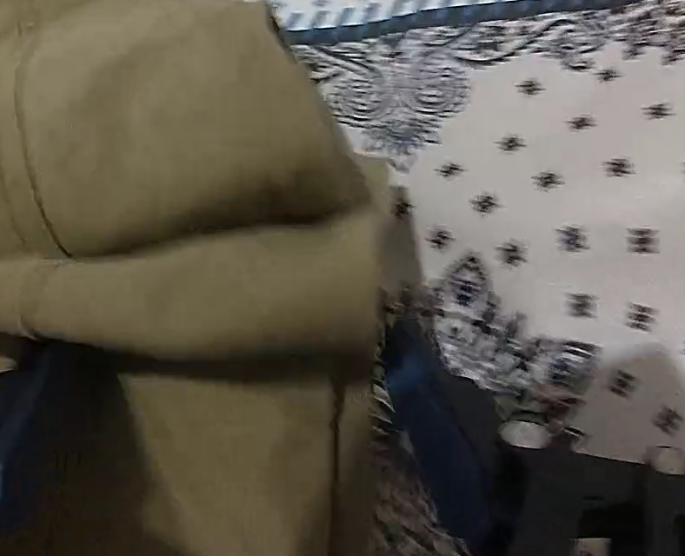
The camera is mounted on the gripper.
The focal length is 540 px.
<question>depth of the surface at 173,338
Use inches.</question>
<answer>3.7 inches</answer>
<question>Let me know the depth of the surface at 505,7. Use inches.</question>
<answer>6.7 inches</answer>
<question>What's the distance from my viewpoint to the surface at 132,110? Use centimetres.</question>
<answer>9.5 centimetres</answer>
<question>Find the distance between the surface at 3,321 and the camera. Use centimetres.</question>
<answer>9.0 centimetres</answer>
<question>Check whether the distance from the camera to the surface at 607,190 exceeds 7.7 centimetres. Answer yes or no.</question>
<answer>yes</answer>
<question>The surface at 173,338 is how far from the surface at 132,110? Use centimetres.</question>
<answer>4.5 centimetres</answer>
